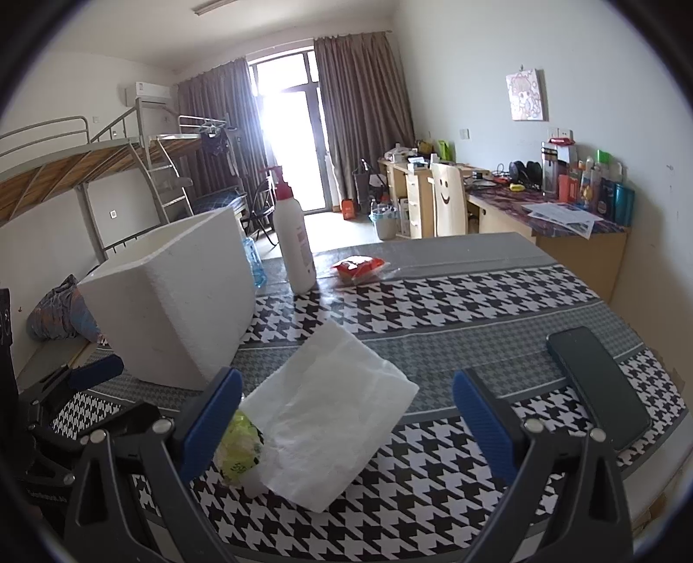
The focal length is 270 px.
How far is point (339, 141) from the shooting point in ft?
10.554

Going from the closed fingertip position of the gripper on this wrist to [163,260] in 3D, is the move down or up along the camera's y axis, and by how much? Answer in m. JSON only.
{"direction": "up", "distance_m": 0.067}

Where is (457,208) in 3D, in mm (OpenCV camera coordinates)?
(457, -360, 997)

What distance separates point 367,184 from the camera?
10.139 ft

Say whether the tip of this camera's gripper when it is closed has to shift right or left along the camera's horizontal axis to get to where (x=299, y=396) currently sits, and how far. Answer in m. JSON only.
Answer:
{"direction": "left", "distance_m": 0.037}

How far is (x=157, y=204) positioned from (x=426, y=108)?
287.0 cm

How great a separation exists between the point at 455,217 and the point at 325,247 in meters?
1.775

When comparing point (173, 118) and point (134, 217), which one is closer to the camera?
point (134, 217)

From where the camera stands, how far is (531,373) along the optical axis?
0.212 m

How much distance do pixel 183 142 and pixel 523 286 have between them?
120.64 inches

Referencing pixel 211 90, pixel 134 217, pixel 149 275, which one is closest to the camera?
pixel 149 275

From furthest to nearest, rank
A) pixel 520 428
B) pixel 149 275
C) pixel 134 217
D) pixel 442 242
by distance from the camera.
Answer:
pixel 134 217, pixel 442 242, pixel 149 275, pixel 520 428

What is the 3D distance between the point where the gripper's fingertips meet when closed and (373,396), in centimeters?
6.6

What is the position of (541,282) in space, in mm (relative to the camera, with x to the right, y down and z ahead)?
(310, -21, 341)

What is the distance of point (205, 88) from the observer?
2606 mm

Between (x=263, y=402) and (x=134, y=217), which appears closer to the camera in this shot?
(x=263, y=402)

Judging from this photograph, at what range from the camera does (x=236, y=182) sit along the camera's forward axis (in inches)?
129.98

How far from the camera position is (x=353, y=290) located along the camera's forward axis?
40.0 centimetres

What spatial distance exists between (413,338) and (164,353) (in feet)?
0.903

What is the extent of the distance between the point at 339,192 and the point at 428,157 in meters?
1.433

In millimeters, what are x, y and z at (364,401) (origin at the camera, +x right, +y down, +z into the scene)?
(13, 76, 180)

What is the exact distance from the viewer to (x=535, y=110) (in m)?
0.847

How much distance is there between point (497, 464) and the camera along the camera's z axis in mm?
62

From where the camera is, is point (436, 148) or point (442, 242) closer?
point (442, 242)

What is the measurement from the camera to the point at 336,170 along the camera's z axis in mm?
3413

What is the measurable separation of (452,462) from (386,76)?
406.9cm

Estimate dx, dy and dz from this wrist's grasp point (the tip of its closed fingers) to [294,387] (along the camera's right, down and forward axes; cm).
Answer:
(-4.3, 3.7, 7.1)
